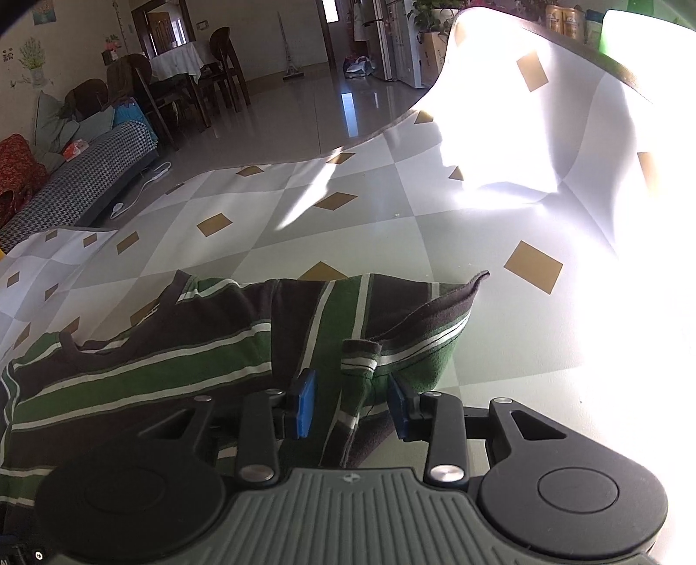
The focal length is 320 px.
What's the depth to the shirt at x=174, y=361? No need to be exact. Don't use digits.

two hundred thirteen millimetres

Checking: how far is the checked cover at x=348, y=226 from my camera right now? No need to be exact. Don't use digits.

three hundred twenty-seven millimetres

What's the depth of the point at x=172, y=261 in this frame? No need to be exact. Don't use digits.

three hundred sixty-eight millimetres

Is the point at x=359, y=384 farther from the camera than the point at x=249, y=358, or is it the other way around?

the point at x=249, y=358

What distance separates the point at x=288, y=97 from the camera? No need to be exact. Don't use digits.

two thousand four hundred fifty-six millimetres

